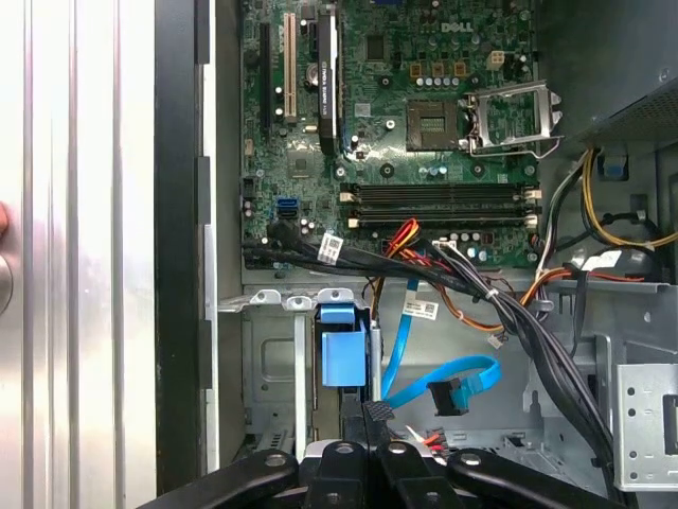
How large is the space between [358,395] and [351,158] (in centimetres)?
20.7

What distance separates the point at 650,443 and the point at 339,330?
15.9 centimetres

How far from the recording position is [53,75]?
36.9 cm

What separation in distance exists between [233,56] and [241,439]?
303 millimetres

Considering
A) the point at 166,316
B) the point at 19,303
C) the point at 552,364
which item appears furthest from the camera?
the point at 19,303

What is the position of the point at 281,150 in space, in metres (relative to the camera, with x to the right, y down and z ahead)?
(-0.046, -0.091, 0.349)

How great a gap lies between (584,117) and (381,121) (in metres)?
0.149

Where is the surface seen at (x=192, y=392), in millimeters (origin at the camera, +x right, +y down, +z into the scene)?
(-65, 60, 188)

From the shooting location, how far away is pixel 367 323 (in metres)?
0.217

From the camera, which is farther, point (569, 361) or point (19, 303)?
point (19, 303)

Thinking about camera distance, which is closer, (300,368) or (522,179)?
(300,368)

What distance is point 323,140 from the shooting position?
28.9 centimetres

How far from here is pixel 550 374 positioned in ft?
0.796

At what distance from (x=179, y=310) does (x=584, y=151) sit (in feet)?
1.090

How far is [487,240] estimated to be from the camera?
1.116ft

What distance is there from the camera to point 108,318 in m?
0.365

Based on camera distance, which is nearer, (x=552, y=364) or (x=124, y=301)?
(x=552, y=364)

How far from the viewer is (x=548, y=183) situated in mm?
357

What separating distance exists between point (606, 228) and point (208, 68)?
1.105 feet

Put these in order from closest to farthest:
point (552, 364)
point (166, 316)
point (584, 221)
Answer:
point (166, 316) → point (552, 364) → point (584, 221)

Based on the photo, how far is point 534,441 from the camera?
0.352 meters

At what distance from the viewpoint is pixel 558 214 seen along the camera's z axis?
0.347 metres

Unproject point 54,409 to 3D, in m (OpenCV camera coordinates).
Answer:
(-0.246, 0.131, 0.363)
